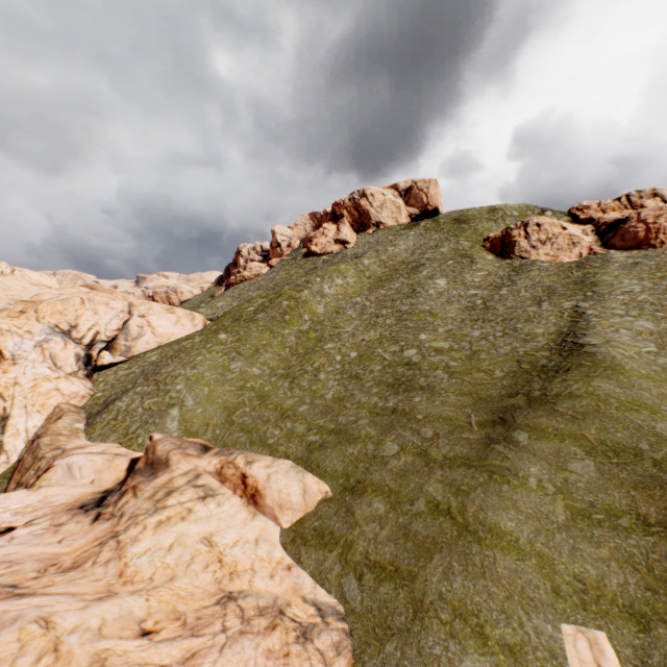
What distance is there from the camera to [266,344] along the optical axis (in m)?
35.4

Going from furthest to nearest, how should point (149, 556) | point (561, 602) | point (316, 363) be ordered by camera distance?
point (316, 363), point (149, 556), point (561, 602)

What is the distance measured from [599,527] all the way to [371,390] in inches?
627

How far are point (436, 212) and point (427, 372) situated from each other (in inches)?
2515

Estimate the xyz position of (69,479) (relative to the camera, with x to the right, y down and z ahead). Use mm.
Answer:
(-14866, 8239, 18766)

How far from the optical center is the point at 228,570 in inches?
463

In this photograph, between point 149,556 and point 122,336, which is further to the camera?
point 122,336

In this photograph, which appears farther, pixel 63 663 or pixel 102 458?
pixel 102 458

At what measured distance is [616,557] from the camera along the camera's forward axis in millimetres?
10828

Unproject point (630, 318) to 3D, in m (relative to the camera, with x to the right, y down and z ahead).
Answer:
(21.95, -1.12, 24.69)

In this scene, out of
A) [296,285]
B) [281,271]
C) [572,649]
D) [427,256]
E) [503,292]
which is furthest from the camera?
[281,271]

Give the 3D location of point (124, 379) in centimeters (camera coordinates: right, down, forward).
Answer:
(-2019, 448, 3222)

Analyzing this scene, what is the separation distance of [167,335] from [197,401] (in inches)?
731

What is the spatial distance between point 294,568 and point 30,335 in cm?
3300

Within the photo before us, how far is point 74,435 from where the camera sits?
24.1m

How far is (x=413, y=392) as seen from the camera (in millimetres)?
24000

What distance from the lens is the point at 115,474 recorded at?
19.8 metres

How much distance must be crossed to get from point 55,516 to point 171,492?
17.3 feet

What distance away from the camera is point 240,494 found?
53.9ft

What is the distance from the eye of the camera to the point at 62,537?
13.6m

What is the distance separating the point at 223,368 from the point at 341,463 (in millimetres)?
16747

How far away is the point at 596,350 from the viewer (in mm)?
20891

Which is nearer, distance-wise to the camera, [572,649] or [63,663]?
[63,663]
